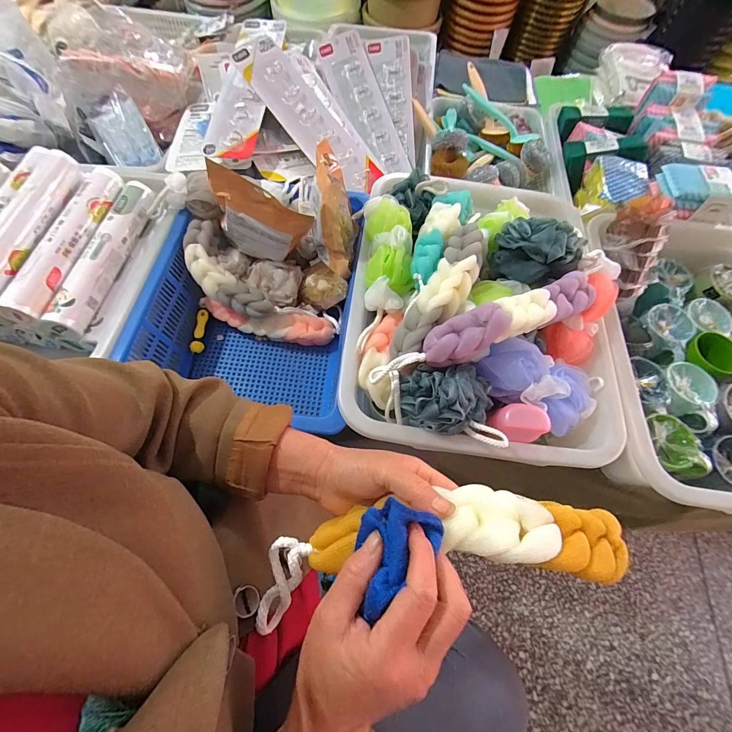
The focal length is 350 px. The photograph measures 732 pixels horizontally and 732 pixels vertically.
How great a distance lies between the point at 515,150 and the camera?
872mm

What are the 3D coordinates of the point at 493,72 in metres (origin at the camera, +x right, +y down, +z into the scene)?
(0.388, -0.892, 1.056)

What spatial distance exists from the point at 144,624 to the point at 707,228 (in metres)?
1.033

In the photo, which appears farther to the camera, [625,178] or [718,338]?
[625,178]

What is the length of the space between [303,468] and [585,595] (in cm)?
104.8

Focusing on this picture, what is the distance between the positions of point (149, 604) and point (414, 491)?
0.177 m

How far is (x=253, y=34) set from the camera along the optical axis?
31.07 inches

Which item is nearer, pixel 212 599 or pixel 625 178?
pixel 212 599

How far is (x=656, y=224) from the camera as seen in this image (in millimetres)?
624

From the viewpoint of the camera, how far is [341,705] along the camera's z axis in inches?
7.92

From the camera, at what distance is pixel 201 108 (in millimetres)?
796

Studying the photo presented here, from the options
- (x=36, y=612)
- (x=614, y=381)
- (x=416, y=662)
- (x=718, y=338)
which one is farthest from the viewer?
(x=718, y=338)

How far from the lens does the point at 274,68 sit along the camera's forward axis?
72.9 centimetres

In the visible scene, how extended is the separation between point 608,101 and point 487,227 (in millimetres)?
783

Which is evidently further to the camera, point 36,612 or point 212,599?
point 212,599

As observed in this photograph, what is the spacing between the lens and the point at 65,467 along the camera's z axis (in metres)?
0.183

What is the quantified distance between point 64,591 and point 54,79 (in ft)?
3.459

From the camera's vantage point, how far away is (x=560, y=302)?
0.477 meters

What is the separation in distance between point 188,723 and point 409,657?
0.114m

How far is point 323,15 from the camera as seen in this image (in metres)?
1.505

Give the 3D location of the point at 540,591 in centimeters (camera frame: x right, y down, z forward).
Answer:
(47.2, 61.2, 94.3)

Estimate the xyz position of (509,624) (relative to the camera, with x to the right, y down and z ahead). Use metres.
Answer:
(0.375, 0.676, 0.908)

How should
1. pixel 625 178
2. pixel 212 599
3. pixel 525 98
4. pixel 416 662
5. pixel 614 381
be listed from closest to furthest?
pixel 416 662 → pixel 212 599 → pixel 614 381 → pixel 625 178 → pixel 525 98
